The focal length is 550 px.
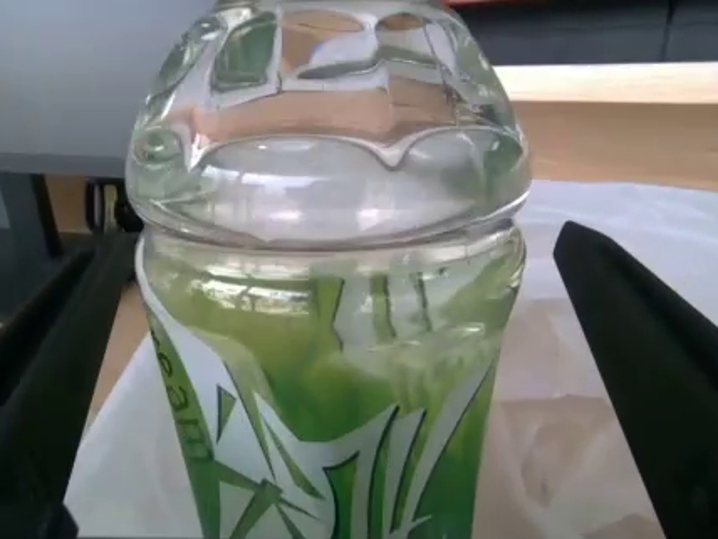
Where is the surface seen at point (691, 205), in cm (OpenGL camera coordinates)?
(10.6, 2.1, -18.6)

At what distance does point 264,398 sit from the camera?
0.08 m

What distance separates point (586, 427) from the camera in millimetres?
238

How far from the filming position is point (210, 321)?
74 millimetres

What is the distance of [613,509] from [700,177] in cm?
21.6

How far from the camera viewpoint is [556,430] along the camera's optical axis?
0.24 metres

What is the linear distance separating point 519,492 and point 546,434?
0.03 meters

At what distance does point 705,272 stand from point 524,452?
4.10 inches

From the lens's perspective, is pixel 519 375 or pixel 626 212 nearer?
pixel 626 212

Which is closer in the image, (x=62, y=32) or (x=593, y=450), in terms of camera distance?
(x=593, y=450)

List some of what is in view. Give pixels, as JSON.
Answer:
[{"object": "bag", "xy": [596, 382]}, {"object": "bottle", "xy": [326, 299]}]

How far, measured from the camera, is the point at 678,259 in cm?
19.0

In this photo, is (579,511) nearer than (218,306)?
No

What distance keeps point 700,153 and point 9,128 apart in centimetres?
48.4

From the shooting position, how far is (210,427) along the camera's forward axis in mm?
82

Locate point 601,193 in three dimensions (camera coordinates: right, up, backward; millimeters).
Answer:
(82, 26, -197)

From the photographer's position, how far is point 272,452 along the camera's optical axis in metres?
0.08

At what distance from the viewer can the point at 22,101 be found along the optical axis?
0.41 meters
